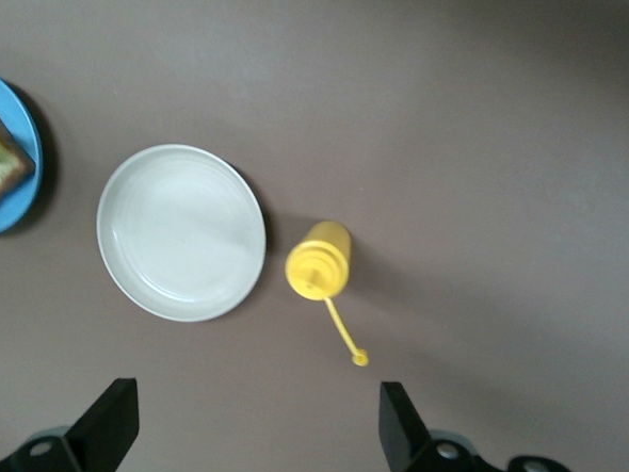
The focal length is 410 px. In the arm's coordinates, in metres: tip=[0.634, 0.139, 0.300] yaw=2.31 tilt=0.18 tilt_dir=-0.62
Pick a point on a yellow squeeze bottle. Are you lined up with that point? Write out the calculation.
Yellow squeeze bottle: at (317, 264)
Spot straight below the gripper: (308, 290)
Offset right in the picture ~ 0.008 m
Offset up in the picture ~ 0.020 m
Picture right, in the arm's axes = (cos(yaw), sin(yaw)) = (cos(2.31), sin(2.31)) = (-0.674, 0.739)
Picture up, in the arm's axes = (-sin(yaw), cos(yaw)) = (-0.739, -0.674)
Move = offset right * picture right + offset up * picture up = 0.008 * (-0.674, 0.739) + 0.020 * (-0.739, -0.674) = (-0.020, -0.008) m
Target = tip + move = (0.634, 0.139) + (-0.020, -0.008) = (0.614, 0.131) m
Length of the move = sqrt((-0.020)**2 + (-0.008)**2) = 0.022 m
Lined up (within 0.02 m)? 0.022 >= 0.02, so no
